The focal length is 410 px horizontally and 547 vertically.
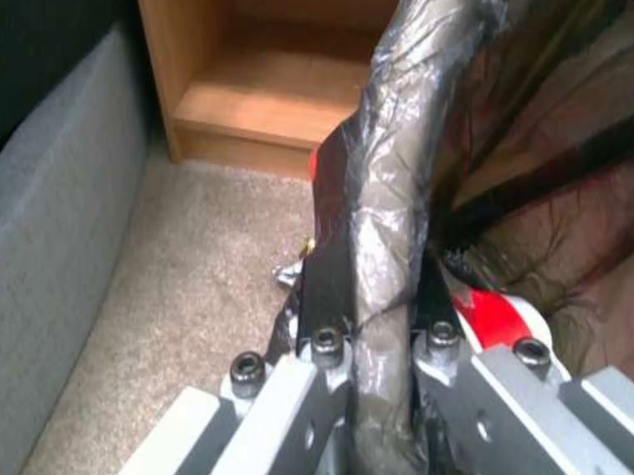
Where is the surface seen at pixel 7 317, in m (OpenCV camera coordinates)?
(-0.276, 0.053, 0.370)

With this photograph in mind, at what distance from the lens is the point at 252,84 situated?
677mm

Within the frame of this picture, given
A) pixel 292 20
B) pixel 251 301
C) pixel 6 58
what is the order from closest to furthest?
pixel 6 58, pixel 251 301, pixel 292 20

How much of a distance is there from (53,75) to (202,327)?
0.864ft

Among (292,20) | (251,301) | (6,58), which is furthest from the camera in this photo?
(292,20)

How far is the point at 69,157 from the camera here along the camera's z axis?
0.437 meters

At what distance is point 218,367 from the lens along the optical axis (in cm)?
48.8

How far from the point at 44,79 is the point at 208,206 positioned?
0.251 meters

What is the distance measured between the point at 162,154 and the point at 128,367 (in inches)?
11.64

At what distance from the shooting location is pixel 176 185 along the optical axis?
25.48 inches

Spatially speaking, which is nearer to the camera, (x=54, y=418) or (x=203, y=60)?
(x=54, y=418)

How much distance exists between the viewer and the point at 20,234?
1.229 ft

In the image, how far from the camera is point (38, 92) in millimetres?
410

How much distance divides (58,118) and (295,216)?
0.312m

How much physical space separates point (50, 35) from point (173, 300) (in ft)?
0.854

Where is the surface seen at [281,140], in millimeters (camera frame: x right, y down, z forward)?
(-53, -110, 615)

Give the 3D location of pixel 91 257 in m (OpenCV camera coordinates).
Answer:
(-0.267, 0.017, 0.490)

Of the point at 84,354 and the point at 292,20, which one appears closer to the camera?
the point at 84,354

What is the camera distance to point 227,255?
0.576m

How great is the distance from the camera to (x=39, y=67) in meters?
0.408

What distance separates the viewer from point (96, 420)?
1.479 ft

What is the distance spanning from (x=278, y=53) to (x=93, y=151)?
36.3 cm

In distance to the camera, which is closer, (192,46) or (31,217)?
(31,217)
